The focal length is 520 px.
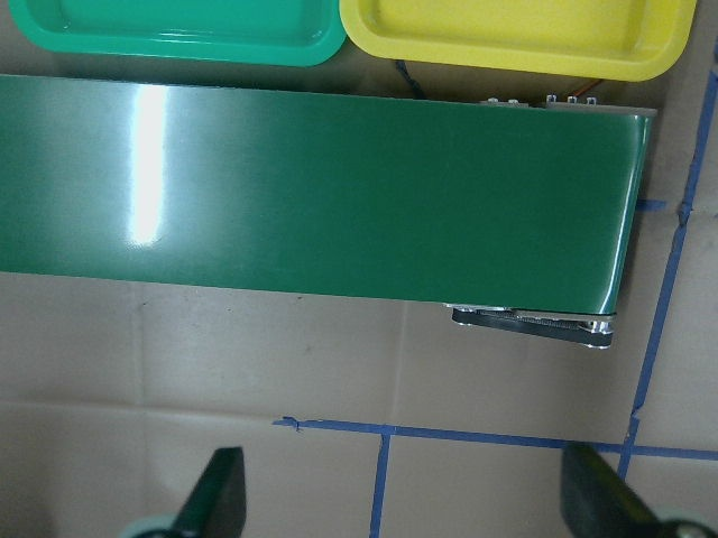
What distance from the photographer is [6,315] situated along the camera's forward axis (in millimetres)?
493

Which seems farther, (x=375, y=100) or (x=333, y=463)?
(x=333, y=463)

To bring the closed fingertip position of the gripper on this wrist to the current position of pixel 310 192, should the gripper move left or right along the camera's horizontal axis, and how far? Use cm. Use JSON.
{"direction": "left", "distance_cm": 5.2}

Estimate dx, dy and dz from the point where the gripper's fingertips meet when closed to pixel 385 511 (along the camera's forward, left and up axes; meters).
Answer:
(0.378, -0.009, -0.196)

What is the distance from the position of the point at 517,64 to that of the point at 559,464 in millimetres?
381

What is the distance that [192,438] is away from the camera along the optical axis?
0.522m

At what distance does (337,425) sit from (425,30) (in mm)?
368

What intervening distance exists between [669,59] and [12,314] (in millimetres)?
610

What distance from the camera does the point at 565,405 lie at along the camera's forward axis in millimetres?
500

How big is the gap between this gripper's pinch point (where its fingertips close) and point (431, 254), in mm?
245

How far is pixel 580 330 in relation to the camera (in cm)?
41.2

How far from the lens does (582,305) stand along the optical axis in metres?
0.399

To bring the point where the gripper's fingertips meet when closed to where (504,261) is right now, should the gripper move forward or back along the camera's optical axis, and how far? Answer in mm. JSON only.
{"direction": "forward", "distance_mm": 232}

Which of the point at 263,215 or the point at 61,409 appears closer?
the point at 263,215

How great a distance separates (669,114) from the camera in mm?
428

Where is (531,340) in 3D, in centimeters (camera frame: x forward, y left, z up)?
(48.4, -15.4, -7.0)

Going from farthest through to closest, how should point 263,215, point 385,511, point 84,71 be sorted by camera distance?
point 385,511, point 84,71, point 263,215

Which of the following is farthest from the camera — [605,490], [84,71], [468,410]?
[468,410]

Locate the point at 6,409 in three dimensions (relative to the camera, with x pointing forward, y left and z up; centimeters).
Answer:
(52.0, 36.3, -14.6)

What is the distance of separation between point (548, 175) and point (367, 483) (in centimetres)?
35.2

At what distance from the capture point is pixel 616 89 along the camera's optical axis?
1.392 ft

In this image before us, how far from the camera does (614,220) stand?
1.254ft

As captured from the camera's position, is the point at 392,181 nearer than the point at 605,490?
No

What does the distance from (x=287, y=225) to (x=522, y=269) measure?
0.180 meters

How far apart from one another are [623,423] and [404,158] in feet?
1.133

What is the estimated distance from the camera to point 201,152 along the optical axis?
0.377m

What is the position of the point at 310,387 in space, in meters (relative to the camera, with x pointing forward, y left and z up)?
(0.503, 0.054, -0.118)
